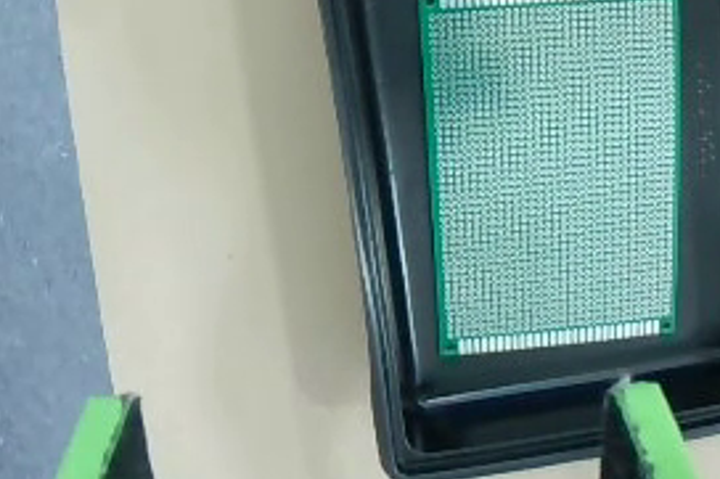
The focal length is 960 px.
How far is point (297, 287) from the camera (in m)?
0.30
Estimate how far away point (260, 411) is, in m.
0.31
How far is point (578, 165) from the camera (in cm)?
29.1
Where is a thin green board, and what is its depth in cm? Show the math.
Pixel: (549, 75)
Edge pixels: (429, 173), (677, 158)
Size in pixels = √((677 − 429)² + (173 − 158)²) = 248 px
Real size ≈ 7.9 cm
Depth = focal length × real size ÷ size in pixels = 960 × 7.9 ÷ 248 = 30.6 cm
